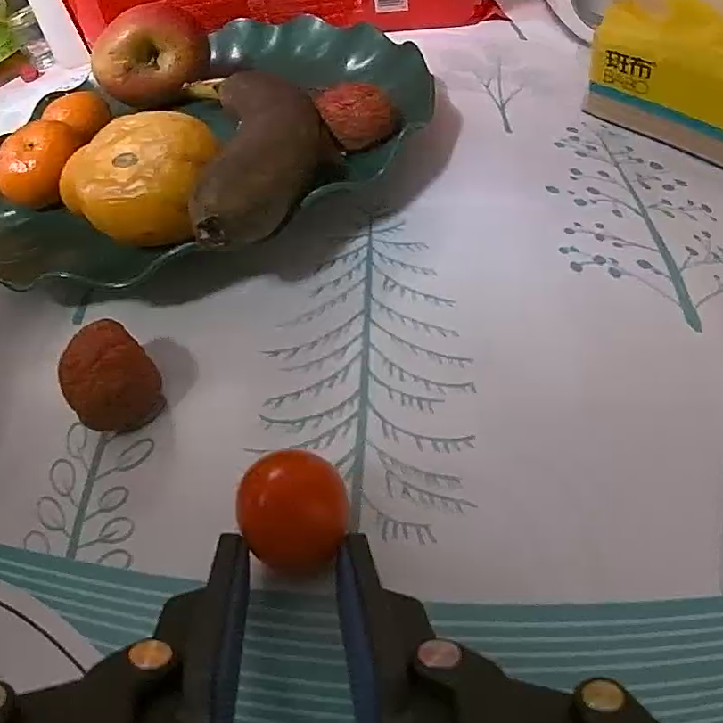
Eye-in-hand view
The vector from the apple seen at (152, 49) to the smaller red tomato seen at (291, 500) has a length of 0.26 m.
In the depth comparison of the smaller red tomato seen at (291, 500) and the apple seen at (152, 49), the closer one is the smaller red tomato.
